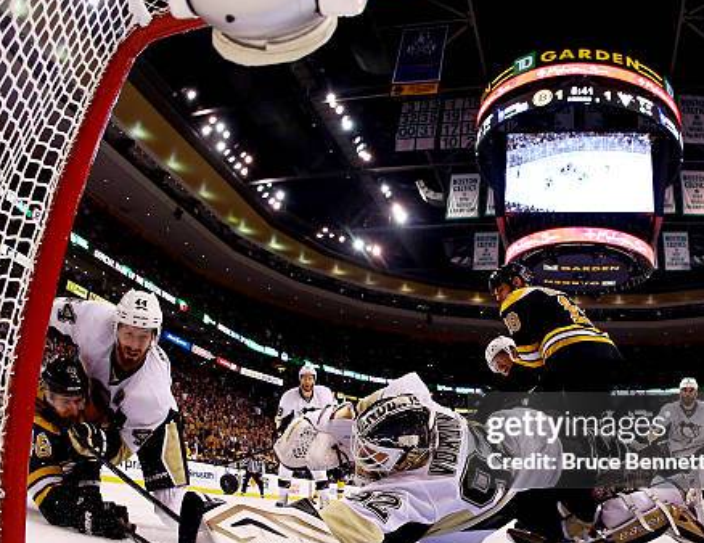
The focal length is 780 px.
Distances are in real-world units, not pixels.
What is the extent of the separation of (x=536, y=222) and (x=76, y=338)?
5.66m

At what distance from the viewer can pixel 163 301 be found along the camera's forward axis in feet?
47.5

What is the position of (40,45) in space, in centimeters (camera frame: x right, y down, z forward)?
(-54, -39, 138)

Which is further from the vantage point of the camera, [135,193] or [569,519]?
[135,193]

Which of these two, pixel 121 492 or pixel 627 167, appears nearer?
pixel 121 492

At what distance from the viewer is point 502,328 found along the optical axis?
20.3m

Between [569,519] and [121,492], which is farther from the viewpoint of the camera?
[121,492]

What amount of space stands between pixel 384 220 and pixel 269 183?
304 cm

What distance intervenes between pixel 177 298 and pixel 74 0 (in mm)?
13872

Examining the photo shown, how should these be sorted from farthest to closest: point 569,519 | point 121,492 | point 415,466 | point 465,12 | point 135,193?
1. point 135,193
2. point 465,12
3. point 121,492
4. point 569,519
5. point 415,466

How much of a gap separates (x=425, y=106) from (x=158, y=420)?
8668 mm

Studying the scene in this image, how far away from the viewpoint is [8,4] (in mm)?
1270

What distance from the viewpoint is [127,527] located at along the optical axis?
7.71 feet

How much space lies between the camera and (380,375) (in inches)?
790

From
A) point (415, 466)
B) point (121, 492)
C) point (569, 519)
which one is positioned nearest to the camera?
point (415, 466)

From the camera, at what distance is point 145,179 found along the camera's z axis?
39.3 feet

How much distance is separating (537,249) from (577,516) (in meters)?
5.30

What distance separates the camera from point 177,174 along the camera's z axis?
1280 centimetres

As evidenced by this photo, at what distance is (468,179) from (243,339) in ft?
25.9

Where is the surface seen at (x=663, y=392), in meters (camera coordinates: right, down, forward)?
(7.16, 2.79, 17.49)

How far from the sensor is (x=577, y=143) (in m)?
7.70

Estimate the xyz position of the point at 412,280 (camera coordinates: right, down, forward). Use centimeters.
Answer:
(146, 22, 1874)

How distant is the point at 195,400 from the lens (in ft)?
49.5
